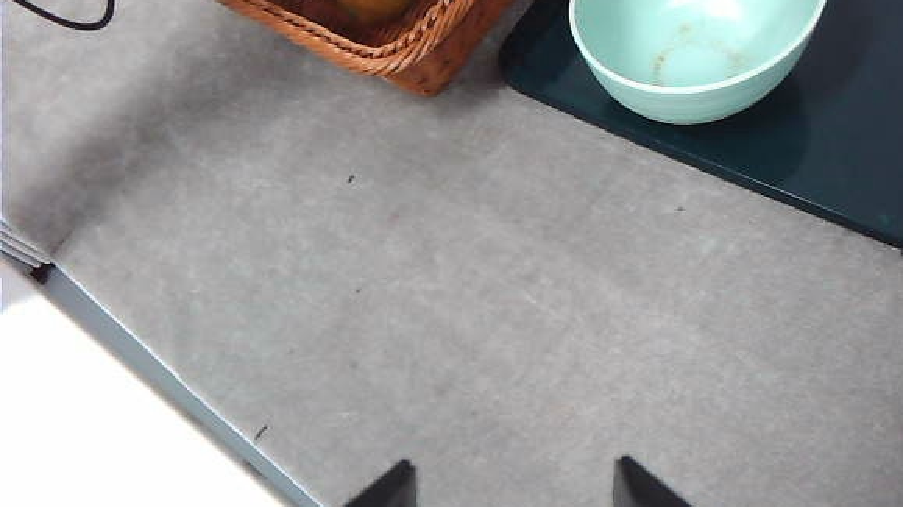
hand move to the tray at 875,139: Right: 177 mm, up: 26 mm, forward: 247 mm
left-right and up-down from the gripper's centerline to the bowl at 688,27: Right: 98 mm, up: 78 mm
forward distance from the jaw tips along the tool axis to the bowl at 688,27: 319 mm
